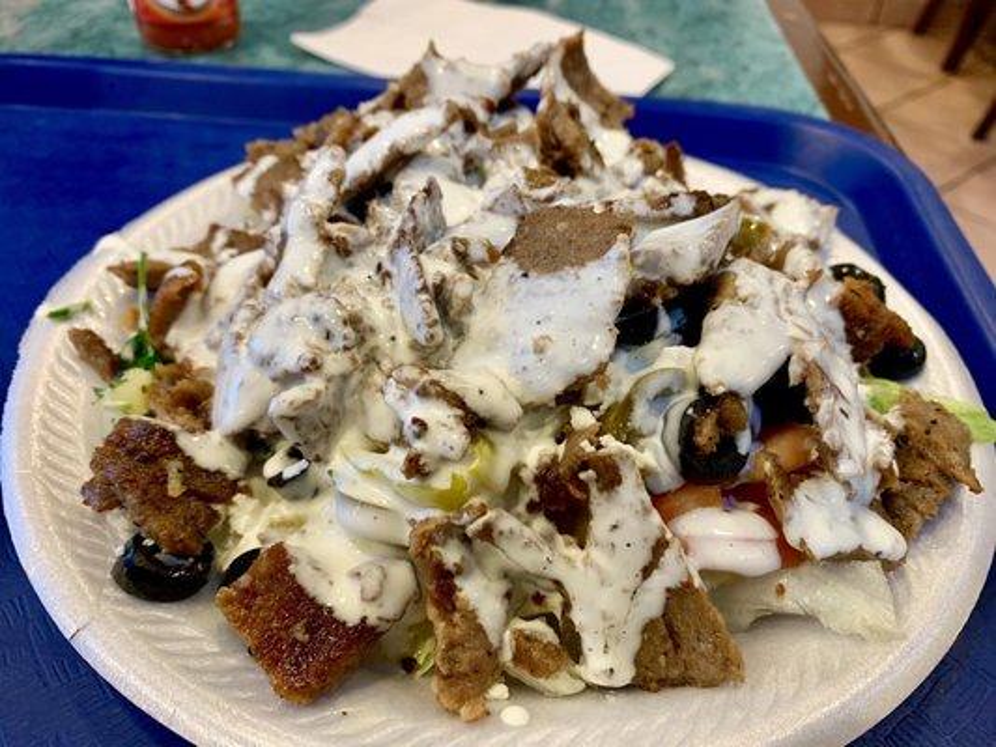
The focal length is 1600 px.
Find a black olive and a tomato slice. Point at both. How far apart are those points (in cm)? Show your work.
Black olive: at (161, 570), depth ≈ 36.1 cm
Tomato slice: at (768, 514), depth ≈ 37.0 cm
Difference across the image ≈ 13.9 cm
Depth difference = 37.0 - 36.1 = 0.9 cm
Distance = sqrt(difference across the image^2 + depth difference^2) = sqrt(13.9^2 + 0.9^2) = 13.9 cm
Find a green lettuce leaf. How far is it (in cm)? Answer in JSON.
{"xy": [959, 409], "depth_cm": 41.6}
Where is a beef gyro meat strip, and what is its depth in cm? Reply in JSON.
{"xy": [611, 576], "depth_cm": 35.1}
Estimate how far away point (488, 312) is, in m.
0.377
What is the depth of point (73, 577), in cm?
36.0
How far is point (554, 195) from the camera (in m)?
0.407
